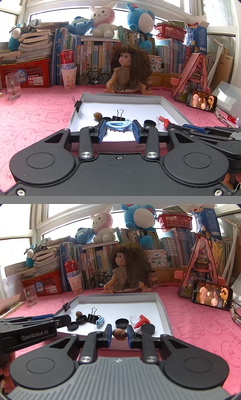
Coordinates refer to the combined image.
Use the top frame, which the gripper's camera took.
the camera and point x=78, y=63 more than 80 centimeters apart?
no
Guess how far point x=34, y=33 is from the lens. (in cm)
37 centimeters
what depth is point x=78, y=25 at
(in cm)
48 centimeters
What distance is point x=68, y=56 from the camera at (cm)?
43 centimeters
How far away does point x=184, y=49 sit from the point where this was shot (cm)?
63 centimeters
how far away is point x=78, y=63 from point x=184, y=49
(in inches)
27 inches
